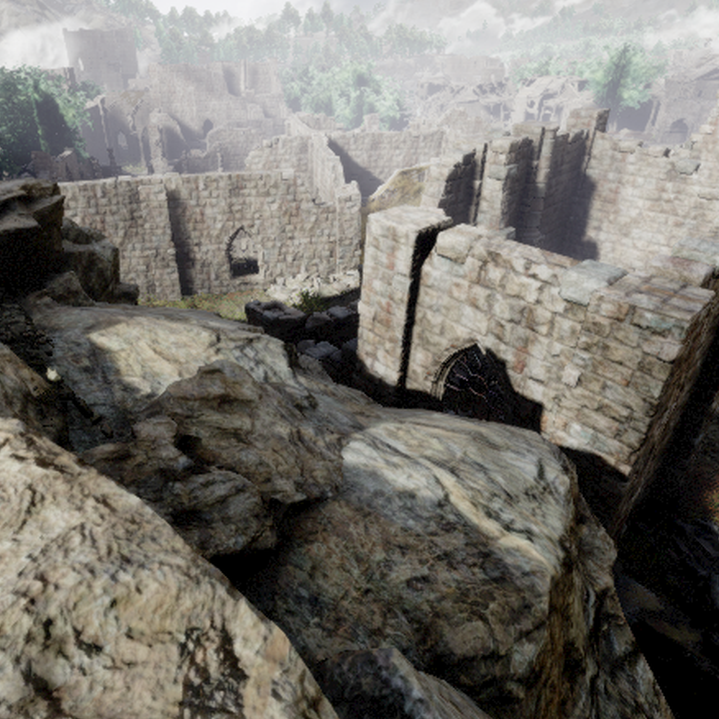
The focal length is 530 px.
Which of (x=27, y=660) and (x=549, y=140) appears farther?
(x=549, y=140)

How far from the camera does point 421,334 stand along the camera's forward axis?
38.3ft

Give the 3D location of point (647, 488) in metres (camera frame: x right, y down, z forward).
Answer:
(6.81, 3.00, 14.05)

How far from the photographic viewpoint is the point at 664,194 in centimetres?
2491

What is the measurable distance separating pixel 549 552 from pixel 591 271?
17.9 ft

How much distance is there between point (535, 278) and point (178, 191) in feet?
68.6

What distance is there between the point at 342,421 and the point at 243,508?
221 centimetres

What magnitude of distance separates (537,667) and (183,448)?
10.6ft

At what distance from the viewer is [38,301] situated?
823cm

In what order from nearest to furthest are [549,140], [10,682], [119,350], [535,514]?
[10,682] → [535,514] → [119,350] → [549,140]

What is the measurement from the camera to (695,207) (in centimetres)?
2437

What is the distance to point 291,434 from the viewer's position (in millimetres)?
5361

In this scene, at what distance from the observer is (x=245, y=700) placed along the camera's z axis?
6.05 ft

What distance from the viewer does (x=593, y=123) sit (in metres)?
25.4

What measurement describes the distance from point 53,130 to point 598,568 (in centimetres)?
5149

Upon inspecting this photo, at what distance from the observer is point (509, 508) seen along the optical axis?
17.2ft

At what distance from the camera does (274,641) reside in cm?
208

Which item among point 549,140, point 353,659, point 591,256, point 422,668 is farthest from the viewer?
point 591,256

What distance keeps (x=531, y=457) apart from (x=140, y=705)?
5.20 meters

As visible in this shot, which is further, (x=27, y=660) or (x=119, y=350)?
(x=119, y=350)

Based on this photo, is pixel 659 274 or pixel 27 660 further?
pixel 659 274

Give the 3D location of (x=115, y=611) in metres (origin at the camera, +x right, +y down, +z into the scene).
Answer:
(-0.93, 0.95, 1.99)

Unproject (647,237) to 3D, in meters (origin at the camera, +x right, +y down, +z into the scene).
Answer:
(13.27, -5.88, 26.05)
